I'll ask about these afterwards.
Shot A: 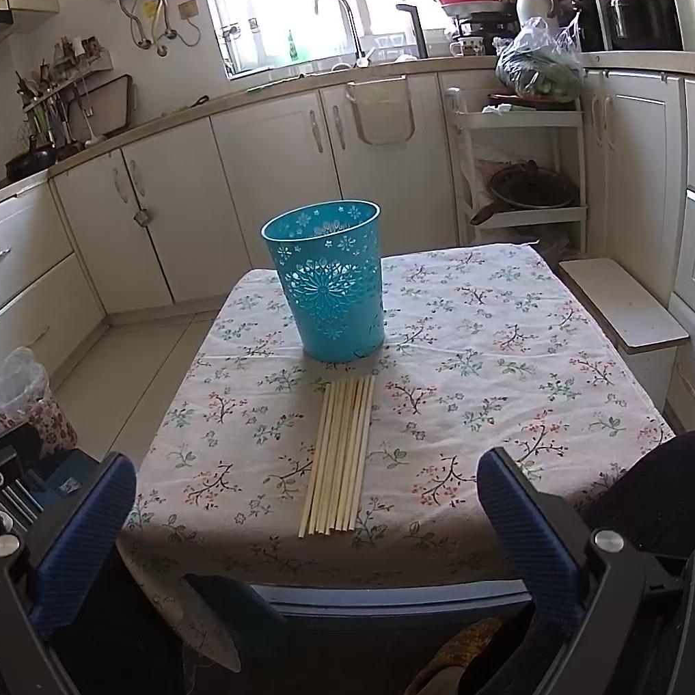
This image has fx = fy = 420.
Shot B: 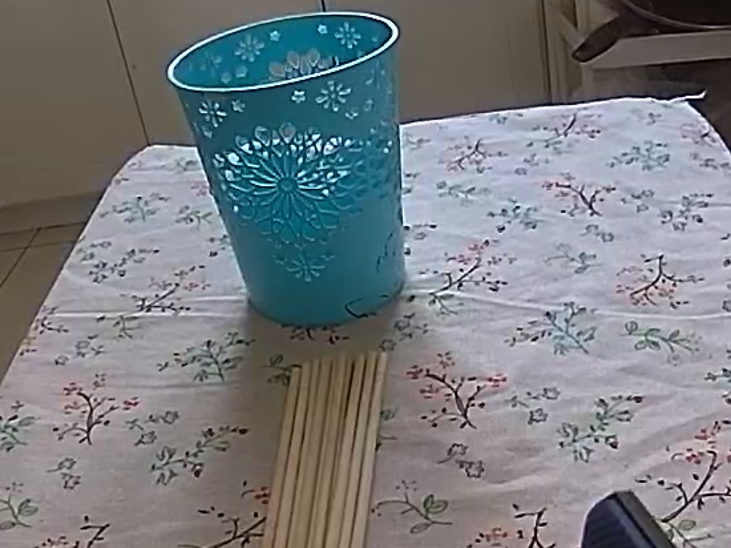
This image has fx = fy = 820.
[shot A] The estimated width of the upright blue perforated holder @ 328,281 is 11cm.
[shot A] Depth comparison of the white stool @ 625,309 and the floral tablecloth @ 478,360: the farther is the white stool.
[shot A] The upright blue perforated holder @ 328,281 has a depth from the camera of 42cm.
